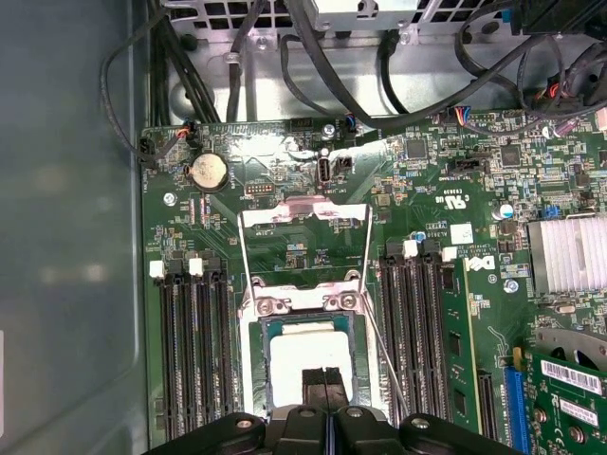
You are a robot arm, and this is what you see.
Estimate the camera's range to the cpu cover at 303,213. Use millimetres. 215 millimetres.
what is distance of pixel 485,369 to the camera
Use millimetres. 215 millimetres.
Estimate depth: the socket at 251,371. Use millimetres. 208 millimetres.
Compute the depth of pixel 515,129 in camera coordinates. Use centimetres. 23.0 centimetres.
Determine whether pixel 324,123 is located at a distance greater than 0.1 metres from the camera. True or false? True.
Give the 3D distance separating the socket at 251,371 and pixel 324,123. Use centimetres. 14.9 centimetres.
